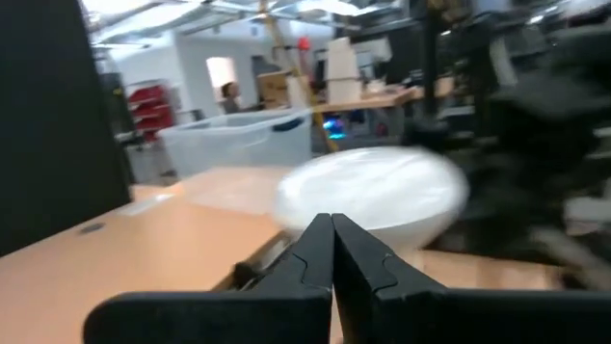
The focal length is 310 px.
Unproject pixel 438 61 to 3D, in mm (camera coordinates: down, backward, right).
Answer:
(-366, -1026, 437)

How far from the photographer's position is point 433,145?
289 mm

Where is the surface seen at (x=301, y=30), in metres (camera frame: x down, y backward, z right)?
(-2.407, -5.312, -0.073)

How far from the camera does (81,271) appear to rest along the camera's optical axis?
2.370 ft

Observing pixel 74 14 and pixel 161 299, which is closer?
pixel 161 299

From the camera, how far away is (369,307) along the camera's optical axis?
0.063m

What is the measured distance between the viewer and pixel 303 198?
6.15 inches

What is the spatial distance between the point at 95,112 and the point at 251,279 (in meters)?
0.848

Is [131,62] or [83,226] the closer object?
[83,226]

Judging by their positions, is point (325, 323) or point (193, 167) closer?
point (325, 323)

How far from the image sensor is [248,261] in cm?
66.6

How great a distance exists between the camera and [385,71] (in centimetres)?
549.6

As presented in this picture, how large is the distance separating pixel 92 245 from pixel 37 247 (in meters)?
0.202

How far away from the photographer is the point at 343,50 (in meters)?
2.269

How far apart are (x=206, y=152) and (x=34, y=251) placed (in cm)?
56.6

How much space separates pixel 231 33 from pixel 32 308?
5686 millimetres

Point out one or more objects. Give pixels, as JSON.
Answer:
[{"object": "dome", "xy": [371, 195]}]

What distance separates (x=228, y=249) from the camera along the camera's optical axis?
72.1 cm
